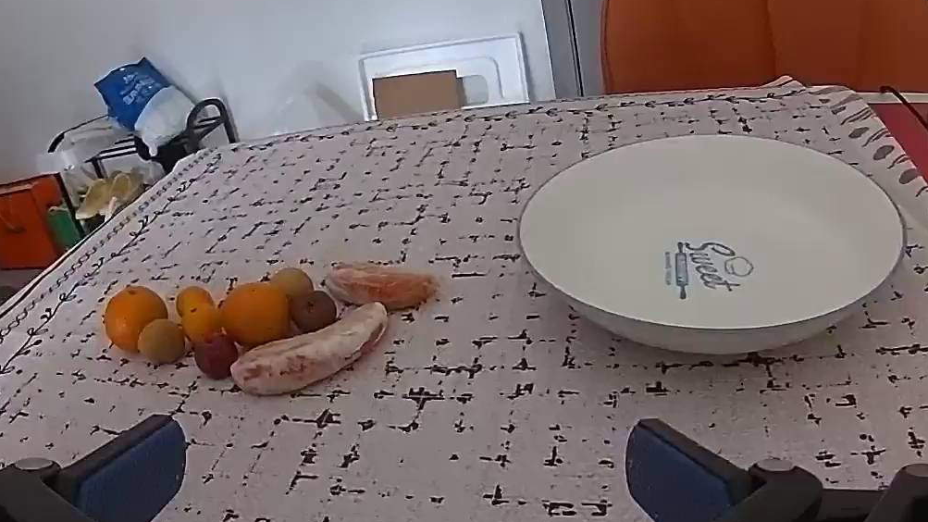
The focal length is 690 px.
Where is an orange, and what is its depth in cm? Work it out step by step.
Position in the image: (255, 311)
Endpoints: (222, 320), (288, 307)
Apparent size = √((288 - 222)² + (320 - 307)²) = 67 px
Physical size ≈ 3.7 cm
Distance = focal length · physical size / apparent size = 690 · 3.7 / 67 = 38.1 cm
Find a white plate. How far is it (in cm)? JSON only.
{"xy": [713, 244], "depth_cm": 35.6}
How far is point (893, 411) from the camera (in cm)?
22.8
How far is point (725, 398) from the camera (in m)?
0.266
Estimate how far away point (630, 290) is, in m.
0.341
